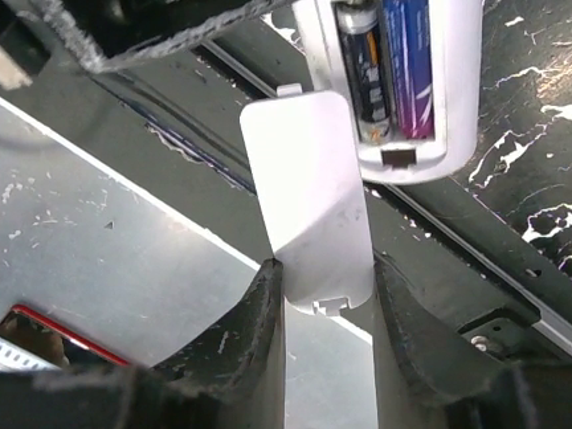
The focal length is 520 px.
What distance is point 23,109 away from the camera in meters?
0.364

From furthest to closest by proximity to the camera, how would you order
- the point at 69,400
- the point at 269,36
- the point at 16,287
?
the point at 16,287 > the point at 269,36 > the point at 69,400

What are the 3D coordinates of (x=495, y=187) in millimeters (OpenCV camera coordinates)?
(133, -17, 317)

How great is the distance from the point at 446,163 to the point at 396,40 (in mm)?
46

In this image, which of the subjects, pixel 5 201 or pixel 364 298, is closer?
pixel 364 298

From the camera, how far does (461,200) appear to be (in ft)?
1.094

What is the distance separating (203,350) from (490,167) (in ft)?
0.871

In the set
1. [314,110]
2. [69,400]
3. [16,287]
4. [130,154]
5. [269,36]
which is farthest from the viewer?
[16,287]

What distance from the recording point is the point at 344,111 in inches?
4.96

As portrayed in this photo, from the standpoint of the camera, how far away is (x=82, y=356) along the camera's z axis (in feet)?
1.873

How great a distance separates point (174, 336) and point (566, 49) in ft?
1.379

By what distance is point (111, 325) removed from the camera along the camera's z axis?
0.529 m

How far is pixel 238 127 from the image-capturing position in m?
0.334

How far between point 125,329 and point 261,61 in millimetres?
334

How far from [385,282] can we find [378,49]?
5.5 cm

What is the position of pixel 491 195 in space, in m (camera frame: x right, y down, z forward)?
(0.133, -0.012, 0.322)

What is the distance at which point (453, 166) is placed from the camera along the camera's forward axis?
149 millimetres

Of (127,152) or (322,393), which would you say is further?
(322,393)

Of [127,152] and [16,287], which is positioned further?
[16,287]

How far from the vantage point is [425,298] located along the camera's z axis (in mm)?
399

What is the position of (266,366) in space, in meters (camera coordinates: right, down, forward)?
(-0.003, 0.022, 0.078)

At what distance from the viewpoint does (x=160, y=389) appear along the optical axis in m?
0.035

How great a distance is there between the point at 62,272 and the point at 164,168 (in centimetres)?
18.5
